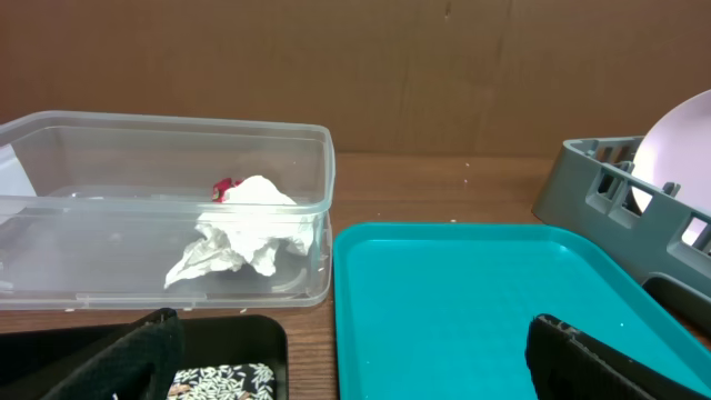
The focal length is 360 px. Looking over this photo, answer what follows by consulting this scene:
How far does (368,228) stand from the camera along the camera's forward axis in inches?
15.86

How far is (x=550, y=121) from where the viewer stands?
64.3 centimetres

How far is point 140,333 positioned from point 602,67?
0.747m

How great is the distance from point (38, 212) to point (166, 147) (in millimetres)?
179

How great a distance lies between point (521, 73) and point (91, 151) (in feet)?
2.040

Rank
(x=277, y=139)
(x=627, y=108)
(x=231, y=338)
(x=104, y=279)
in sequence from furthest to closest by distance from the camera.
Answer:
(x=627, y=108) > (x=277, y=139) > (x=104, y=279) > (x=231, y=338)

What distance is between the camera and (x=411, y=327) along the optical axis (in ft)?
0.997

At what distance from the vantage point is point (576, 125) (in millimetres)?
654

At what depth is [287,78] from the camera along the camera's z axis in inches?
21.59

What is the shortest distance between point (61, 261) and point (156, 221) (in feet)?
0.322

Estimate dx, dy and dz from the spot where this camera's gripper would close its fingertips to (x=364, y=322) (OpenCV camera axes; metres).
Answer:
(0.008, 0.069, 0.209)

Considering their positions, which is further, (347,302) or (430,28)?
(430,28)

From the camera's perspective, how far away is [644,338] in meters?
0.316

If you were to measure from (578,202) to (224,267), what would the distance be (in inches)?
15.92

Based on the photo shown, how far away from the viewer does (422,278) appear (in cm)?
35.9

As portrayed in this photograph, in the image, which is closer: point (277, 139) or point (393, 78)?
point (277, 139)

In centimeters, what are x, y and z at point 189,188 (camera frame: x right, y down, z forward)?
(-20.6, -1.6, 44.2)

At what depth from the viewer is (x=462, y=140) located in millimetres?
639

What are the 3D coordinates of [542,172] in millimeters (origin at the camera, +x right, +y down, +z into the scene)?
(321, -49, 620)

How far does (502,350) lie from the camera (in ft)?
0.958

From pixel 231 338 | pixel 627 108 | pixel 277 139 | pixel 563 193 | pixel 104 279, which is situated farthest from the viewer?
pixel 627 108

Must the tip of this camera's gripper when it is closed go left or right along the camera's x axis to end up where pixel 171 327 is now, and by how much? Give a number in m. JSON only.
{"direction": "left", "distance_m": 0.046}

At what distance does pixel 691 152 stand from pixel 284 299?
48.1 cm

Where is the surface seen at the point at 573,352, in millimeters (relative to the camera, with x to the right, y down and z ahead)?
(46, 32, 76)

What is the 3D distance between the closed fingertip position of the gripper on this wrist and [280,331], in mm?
166

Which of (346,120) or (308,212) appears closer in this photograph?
(308,212)

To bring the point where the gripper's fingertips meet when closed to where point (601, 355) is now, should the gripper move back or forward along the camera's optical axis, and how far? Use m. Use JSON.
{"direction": "back", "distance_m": 0.025}
